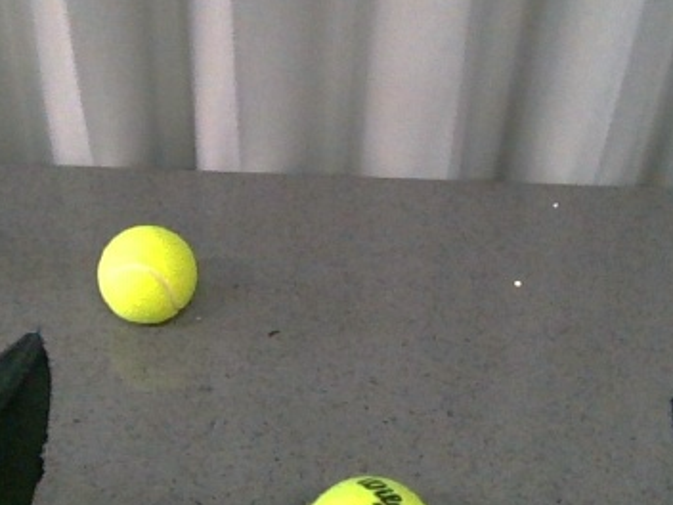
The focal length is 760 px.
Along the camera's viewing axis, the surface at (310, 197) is 0.692 m out.
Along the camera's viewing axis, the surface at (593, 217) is 0.698 m out.
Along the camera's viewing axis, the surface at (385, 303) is 0.571 m out.
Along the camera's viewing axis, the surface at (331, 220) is 0.662 m out.
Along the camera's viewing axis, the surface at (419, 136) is 0.732 m out.
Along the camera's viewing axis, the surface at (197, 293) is 0.565 m out.
